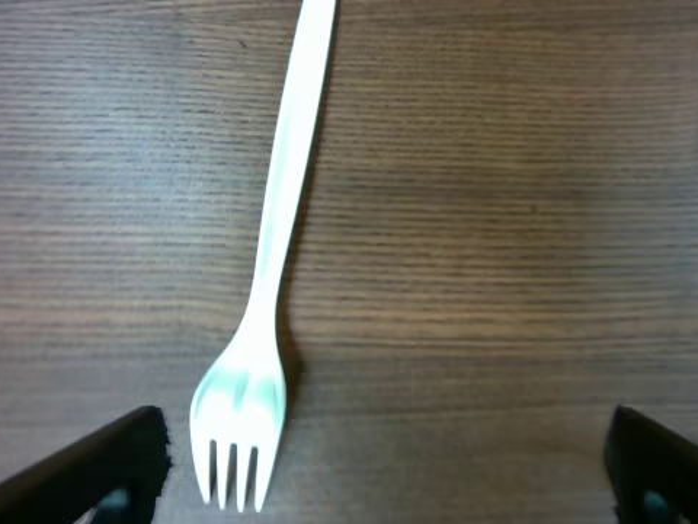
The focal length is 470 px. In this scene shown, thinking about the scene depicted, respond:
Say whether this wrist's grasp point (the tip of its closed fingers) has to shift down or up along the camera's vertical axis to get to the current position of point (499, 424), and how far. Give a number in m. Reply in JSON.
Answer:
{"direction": "down", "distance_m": 0.020}

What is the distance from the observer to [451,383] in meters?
0.152

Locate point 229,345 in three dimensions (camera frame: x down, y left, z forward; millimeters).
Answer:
(27, 38, 155)

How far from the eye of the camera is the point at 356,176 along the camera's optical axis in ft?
0.487

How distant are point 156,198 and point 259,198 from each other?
0.106ft

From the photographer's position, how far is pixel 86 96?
15.2 cm

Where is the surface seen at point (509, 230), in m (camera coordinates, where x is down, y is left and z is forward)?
(-0.010, -0.051, 0.147)

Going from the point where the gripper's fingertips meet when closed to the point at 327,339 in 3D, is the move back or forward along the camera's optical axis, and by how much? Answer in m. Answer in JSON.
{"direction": "forward", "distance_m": 0.059}

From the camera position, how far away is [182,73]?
0.489 ft

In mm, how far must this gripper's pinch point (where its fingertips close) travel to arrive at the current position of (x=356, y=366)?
59

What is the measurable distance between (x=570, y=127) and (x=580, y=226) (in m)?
0.031

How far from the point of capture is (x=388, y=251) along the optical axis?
0.491 feet

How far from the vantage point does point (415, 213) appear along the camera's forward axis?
148 mm

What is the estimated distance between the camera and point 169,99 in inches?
5.90

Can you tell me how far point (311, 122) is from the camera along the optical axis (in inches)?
5.71

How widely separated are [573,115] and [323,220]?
0.280 ft

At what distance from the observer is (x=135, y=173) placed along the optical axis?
0.500 feet

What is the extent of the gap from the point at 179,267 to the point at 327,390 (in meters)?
0.062

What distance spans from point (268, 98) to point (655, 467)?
0.136 m

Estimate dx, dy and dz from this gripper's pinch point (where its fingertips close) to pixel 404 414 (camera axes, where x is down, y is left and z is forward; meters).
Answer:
(0.016, -0.011, 0.059)

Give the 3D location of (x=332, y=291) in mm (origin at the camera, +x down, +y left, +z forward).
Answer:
(10, 5, 152)

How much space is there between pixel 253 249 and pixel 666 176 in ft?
0.439
